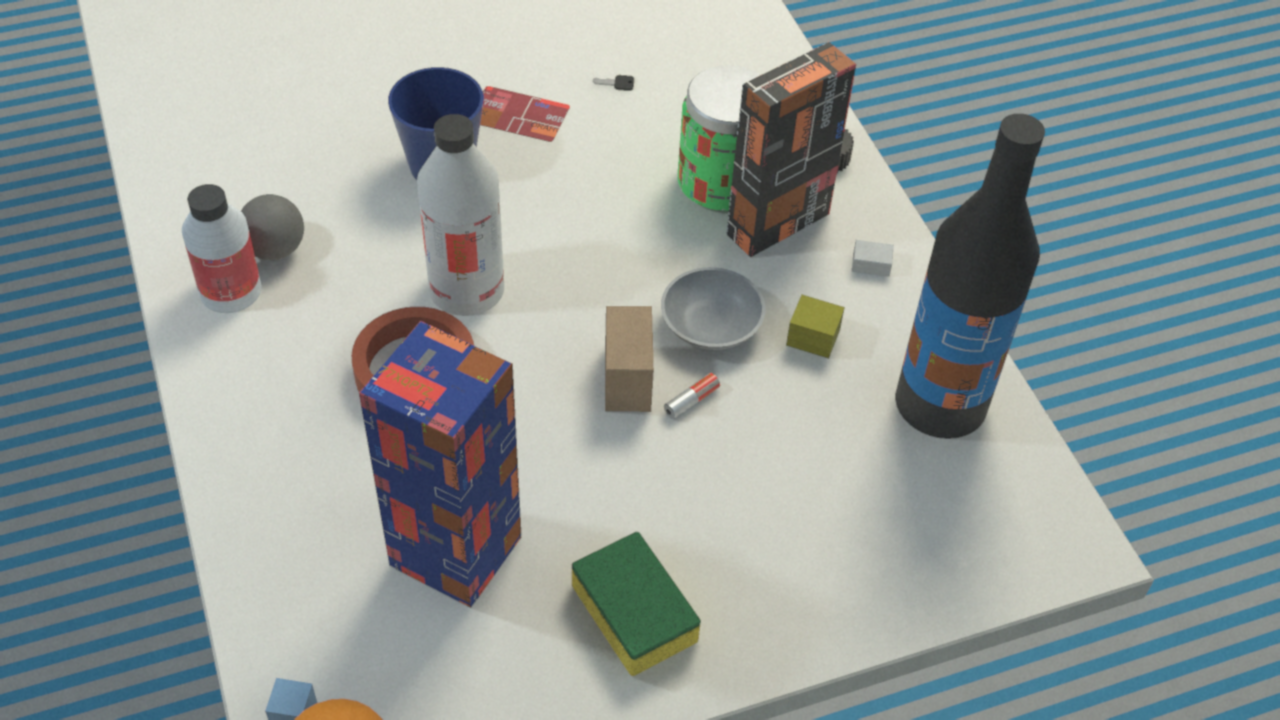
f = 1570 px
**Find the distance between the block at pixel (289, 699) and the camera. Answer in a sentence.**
The scene depth at the block at pixel (289, 699) is 3.5 ft.

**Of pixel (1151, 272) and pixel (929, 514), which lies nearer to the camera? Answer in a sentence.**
Between pixel (929, 514) and pixel (1151, 272), the nearer to the camera turns out to be pixel (929, 514).

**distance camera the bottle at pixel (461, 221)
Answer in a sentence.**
The bottle at pixel (461, 221) has a depth from the camera of 4.1 ft.

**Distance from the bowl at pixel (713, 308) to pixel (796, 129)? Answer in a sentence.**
From pixel (796, 129) to the bowl at pixel (713, 308) it is 0.5 ft.

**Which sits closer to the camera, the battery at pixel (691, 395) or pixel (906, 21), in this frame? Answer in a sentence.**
Between the battery at pixel (691, 395) and pixel (906, 21), the lens is nearest to the battery at pixel (691, 395).

